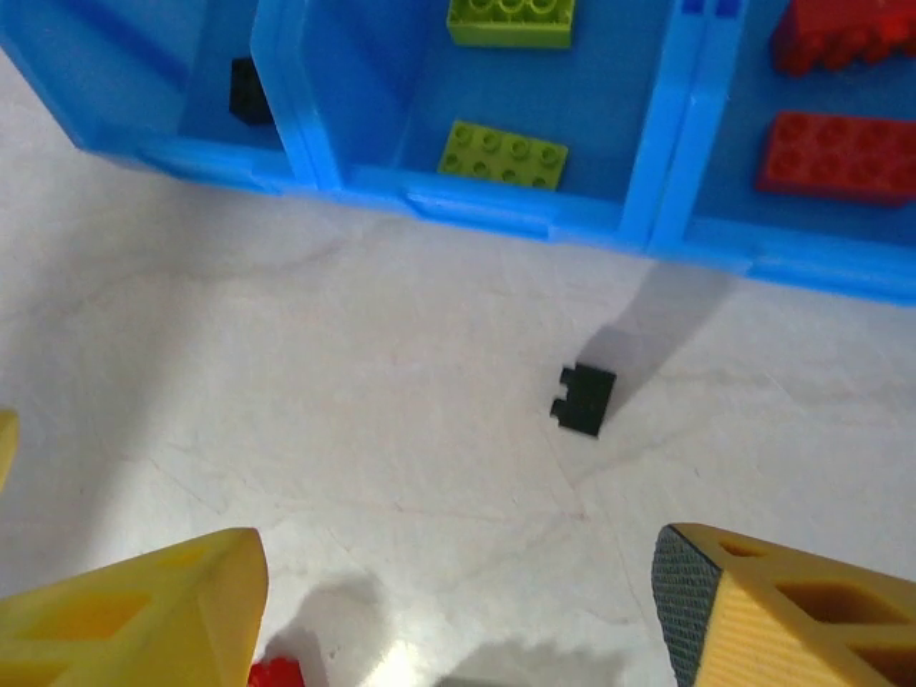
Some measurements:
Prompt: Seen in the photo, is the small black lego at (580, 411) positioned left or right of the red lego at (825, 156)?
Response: left

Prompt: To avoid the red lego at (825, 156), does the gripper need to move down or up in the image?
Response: down

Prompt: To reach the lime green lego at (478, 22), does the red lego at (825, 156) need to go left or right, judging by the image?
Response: left

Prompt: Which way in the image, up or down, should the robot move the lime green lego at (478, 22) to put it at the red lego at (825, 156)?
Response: down

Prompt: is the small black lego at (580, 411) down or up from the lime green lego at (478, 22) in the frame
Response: down

